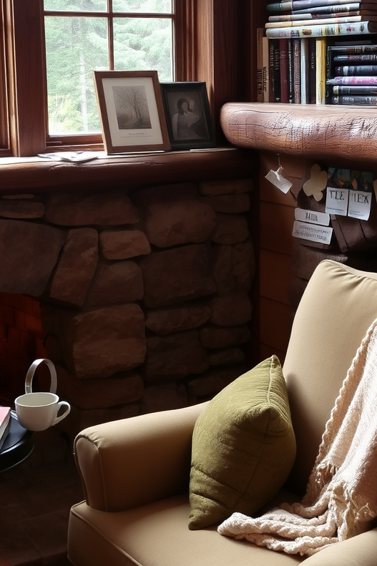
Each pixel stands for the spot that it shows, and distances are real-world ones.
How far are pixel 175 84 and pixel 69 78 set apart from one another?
383mm

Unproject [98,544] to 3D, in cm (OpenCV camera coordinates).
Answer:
(-20, 57, 191)

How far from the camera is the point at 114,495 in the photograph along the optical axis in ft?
6.37

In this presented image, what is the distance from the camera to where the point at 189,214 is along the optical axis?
119 inches

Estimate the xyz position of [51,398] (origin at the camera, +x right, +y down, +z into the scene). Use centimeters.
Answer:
(-35, 29, 219)

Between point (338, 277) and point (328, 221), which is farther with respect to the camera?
point (328, 221)

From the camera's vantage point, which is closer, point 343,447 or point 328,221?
point 343,447

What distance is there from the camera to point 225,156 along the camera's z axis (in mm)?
3018

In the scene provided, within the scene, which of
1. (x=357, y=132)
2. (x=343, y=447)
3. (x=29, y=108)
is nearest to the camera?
(x=343, y=447)

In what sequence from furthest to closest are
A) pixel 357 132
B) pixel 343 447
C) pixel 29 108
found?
1. pixel 29 108
2. pixel 357 132
3. pixel 343 447

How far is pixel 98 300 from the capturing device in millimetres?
2928

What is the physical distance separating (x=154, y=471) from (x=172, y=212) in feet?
3.98

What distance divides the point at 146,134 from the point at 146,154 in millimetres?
83

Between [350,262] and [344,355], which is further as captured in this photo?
[350,262]

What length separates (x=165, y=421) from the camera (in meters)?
2.05

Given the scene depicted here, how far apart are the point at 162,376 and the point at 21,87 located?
3.75ft

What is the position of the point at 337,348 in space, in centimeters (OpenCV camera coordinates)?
(34, 15, 200)

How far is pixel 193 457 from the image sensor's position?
1.97m

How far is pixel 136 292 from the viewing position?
298cm

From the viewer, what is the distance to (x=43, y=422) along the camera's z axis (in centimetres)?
215

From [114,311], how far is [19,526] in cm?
75

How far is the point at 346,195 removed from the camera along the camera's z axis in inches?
104

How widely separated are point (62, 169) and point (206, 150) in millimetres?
581
